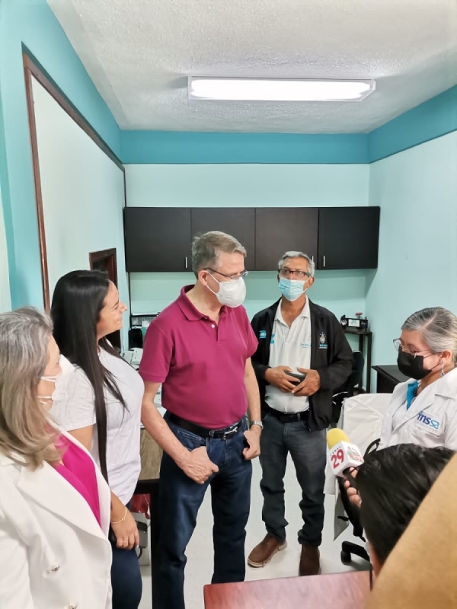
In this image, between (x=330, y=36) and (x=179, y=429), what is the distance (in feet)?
6.64

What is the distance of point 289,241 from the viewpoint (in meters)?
3.78

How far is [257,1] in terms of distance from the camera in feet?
5.20

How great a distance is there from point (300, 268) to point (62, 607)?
162cm

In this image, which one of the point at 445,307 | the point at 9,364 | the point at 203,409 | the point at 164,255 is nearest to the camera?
the point at 9,364

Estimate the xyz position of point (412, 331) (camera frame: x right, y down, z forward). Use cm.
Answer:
(74, 11, 152)

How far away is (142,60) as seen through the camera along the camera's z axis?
7.04 ft

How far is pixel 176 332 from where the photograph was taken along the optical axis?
148 cm

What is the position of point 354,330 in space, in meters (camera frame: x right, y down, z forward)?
(1.35, 0.28, 4.05)

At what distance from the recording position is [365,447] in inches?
81.0

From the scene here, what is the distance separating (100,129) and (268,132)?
1826 millimetres

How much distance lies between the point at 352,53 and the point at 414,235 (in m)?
1.68

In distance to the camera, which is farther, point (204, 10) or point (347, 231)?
point (347, 231)

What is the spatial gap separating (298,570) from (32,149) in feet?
7.64

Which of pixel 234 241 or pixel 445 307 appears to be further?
pixel 445 307

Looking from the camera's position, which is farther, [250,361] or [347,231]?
[347,231]

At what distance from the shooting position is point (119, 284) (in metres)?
3.44

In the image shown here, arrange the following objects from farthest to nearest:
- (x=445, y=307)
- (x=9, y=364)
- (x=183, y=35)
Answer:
(x=445, y=307), (x=183, y=35), (x=9, y=364)

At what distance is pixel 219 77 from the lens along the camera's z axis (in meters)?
2.38

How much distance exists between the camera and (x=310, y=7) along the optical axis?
1631mm

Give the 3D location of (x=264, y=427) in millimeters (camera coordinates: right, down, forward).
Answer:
(194, 659, 2025)

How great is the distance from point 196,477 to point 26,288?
3.03 feet

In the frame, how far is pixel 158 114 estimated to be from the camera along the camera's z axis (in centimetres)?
319
